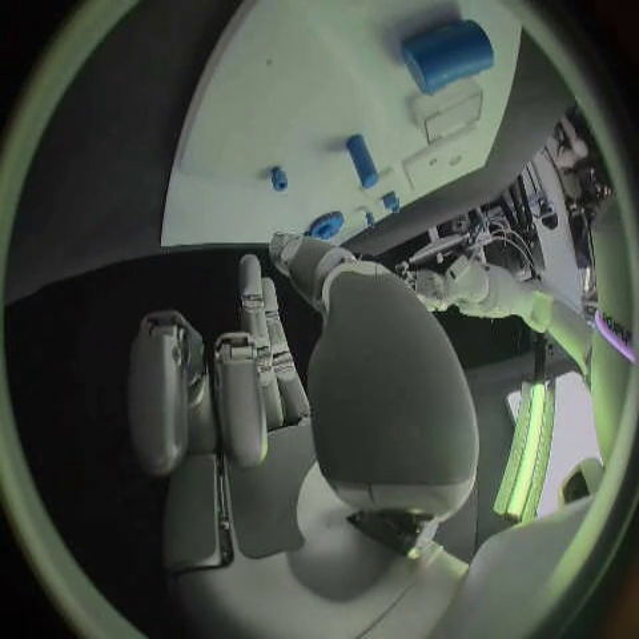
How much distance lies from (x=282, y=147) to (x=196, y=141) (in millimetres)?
70

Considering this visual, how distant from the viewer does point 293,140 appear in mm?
120

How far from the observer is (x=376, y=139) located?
0.467ft

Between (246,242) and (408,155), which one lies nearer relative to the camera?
(408,155)

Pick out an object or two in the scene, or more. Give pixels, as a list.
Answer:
- thick cylinder (447,55)

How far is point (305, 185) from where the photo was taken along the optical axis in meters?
0.185

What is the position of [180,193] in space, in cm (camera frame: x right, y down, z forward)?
(-11.7, -8.8, 11.5)

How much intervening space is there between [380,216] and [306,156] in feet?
0.840

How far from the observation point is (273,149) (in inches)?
4.81

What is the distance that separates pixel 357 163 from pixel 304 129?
0.050 m

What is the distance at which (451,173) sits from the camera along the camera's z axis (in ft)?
0.740

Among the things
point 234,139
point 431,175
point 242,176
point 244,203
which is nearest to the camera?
point 234,139

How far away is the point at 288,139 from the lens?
11.7 cm

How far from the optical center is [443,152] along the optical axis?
163 millimetres

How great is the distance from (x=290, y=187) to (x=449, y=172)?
0.279 metres

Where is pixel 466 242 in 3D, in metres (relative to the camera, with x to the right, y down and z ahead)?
(1.374, -0.552, 1.218)

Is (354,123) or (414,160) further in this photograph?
(414,160)

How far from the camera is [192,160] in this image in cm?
9.4
